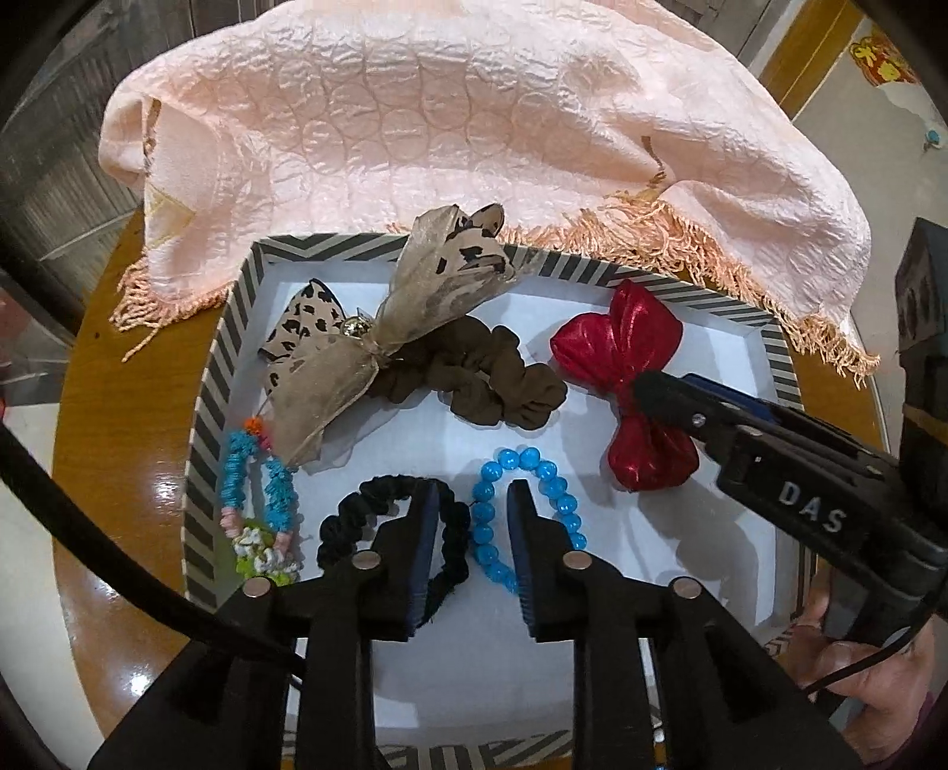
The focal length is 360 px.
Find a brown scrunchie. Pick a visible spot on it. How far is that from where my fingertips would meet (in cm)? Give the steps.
Where the fingertips would meet: at (474, 492), depth ≈ 13.1 cm
Brown scrunchie: at (492, 379), depth ≈ 13.7 cm
Forward = object depth - fingertip depth = 13.7 - 13.1 = 0.6 cm
Right of the fingertips ≈ 0.7 cm
Down from the fingertips ≈ -4.1 cm
Straight-line distance = √(forward² + right² + down²) = √(0.6² + 0.7² + (-4.1)²) = 4.2 cm
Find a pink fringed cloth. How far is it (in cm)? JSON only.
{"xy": [474, 131], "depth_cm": 18.8}
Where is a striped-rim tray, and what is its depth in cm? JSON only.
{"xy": [205, 415], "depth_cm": 11.3}
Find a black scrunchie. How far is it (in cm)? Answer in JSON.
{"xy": [356, 516], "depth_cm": 13.2}
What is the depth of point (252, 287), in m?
0.140
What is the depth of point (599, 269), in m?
0.171
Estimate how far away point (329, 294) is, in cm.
15.5
